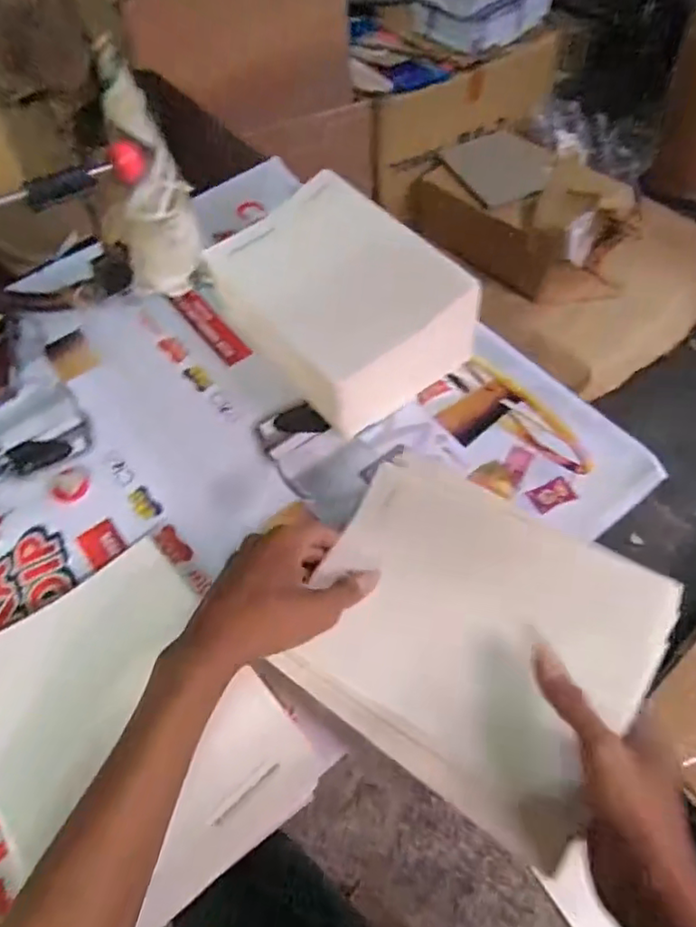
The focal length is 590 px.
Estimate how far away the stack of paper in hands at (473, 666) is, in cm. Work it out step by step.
Endpoints: (313, 573), (625, 731)
True span ≈ 24.4 cm
Span in the image = √((625 - 313)² + (731 - 573)²) = 350 px
Distance from the camera = focal length × true span / span in the image = 590 × 24.4 / 350 = 41.1 cm
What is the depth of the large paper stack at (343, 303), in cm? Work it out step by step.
Endpoints: (265, 217), (435, 382)
True span ≈ 22.8 cm
Span in the image = √((435 - 265)² + (382 - 217)²) = 237 px
Distance from the camera = focal length × true span / span in the image = 590 × 22.8 / 237 = 56.8 cm
